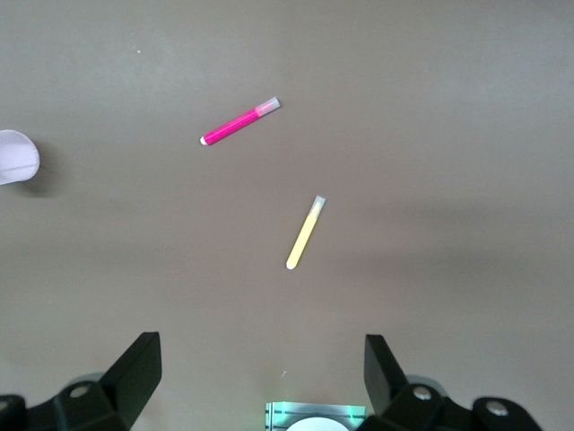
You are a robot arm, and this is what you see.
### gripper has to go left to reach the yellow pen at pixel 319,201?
no

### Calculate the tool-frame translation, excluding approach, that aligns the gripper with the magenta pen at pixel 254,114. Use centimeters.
left: 4 centimetres / up: 17 centimetres

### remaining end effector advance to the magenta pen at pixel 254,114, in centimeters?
~38 centimetres

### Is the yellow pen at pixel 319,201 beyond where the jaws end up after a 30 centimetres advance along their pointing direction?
yes

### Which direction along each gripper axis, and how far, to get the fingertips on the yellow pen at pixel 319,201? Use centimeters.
right: 6 centimetres / up: 4 centimetres / forward: 40 centimetres

